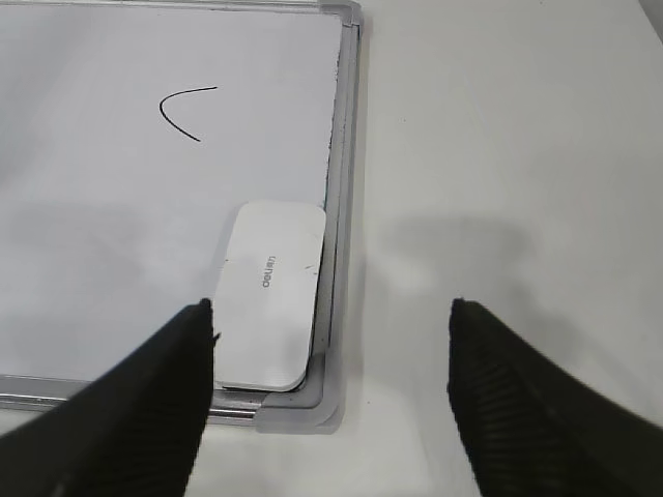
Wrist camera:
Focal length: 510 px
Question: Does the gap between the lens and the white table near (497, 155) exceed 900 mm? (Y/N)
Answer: N

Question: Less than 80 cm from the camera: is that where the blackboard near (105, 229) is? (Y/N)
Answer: Y

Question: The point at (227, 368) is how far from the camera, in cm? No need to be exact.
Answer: Around 29 cm

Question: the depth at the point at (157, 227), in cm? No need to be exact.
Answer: Around 38 cm

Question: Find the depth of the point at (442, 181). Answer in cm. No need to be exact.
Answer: Around 42 cm

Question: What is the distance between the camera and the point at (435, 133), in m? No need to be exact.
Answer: Around 0.45 m

